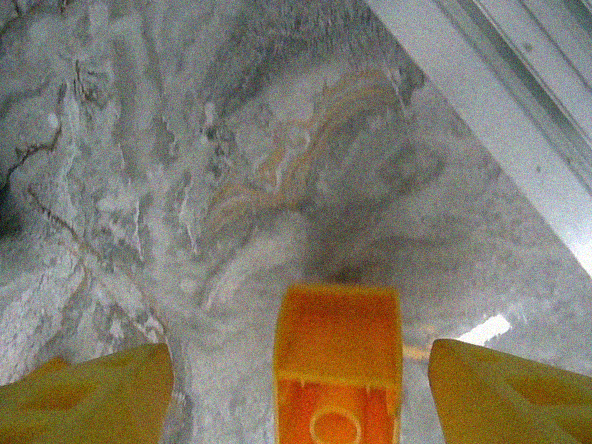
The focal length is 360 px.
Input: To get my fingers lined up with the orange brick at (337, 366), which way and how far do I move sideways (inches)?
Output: Right 0.4 in.
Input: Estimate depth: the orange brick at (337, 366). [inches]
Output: Approx. 3.6 in.
